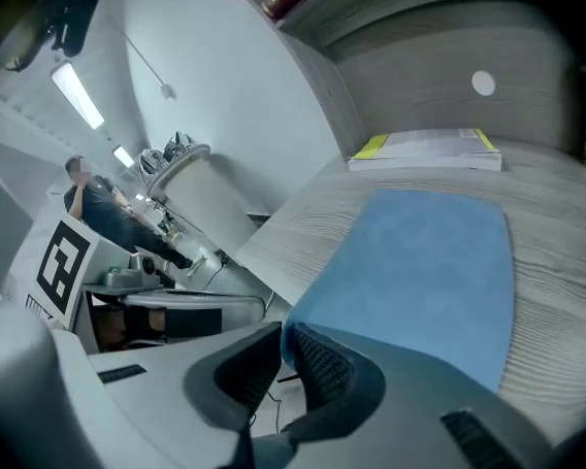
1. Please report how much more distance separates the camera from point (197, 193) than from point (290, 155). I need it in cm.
10.4
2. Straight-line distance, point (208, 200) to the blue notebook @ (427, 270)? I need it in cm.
91.0
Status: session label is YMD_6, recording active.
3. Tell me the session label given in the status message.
YMD_6
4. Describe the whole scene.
A wide-angle view from a gripper shows a pale wood-grain surface with a flat blue item and a book with yellow corners lying on it. On the left, a person in dark clothes stands in a room with white walls and bright ceiling lights. A black-and-white square marker is also visible at the left side.
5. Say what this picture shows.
A gripper's dark fingertips are at the edge of a flat blue item on a wood-grain surface, with a book behind it and a person standing in the background.
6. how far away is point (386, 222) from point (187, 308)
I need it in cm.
20.0
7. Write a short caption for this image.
Gripper at a blue mat-like item
